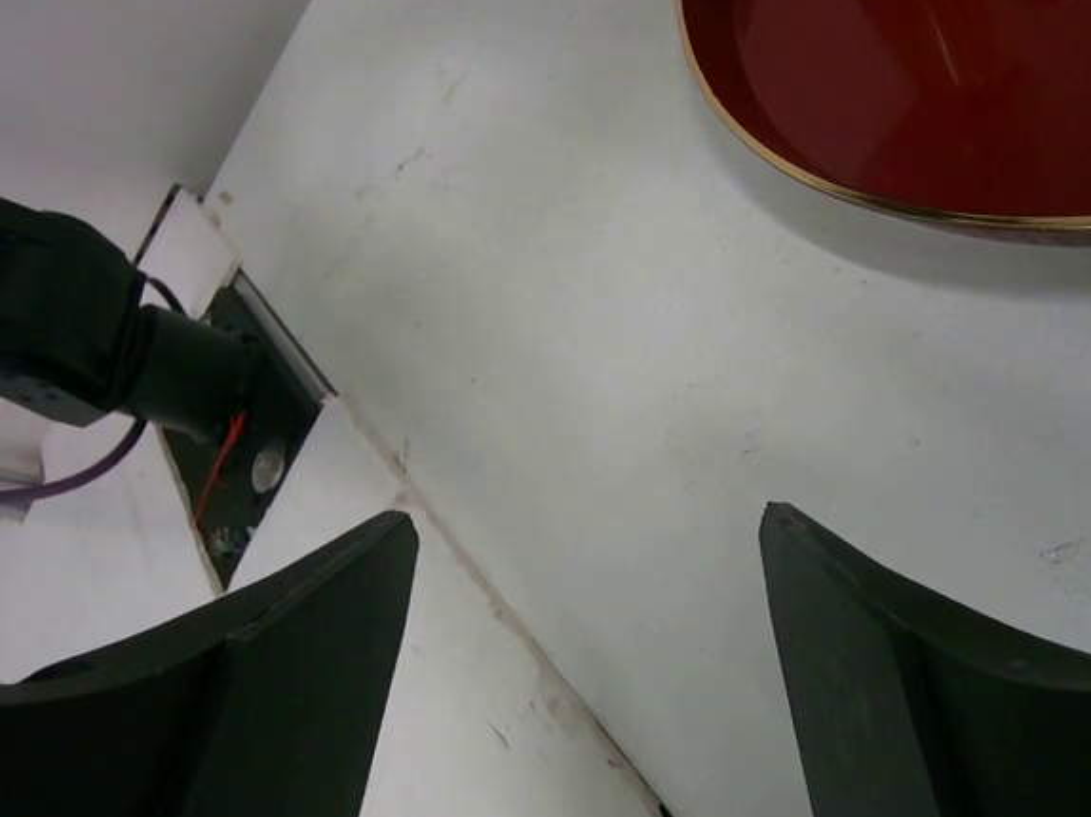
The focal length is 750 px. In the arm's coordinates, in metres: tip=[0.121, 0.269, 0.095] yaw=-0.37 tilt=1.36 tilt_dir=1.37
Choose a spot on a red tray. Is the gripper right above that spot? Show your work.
Red tray: pixel (1029, 101)
Spot straight below the gripper: (774, 588)
Offset right in the image ≈ 0.092 m
Offset up in the image ≈ 0.113 m
Image right, in the arm's axes = (cos(yaw), sin(yaw)) = (cos(-0.37), sin(-0.37)) = (0.932, -0.362)
Image up, in the arm's axes = (-sin(yaw), cos(yaw)) = (0.362, 0.932)
Move = offset right · image right + offset up · image up = 0.092 · (0.932, -0.362) + 0.113 · (0.362, 0.932) = (0.127, 0.072) m
Target = tip + move = (0.121, 0.269) + (0.127, 0.072) = (0.248, 0.341) m
Length of the move = √(0.127² + 0.072²) = 0.146 m
Lined up (within 0.02 m)? 0.146 ≥ 0.02, so no
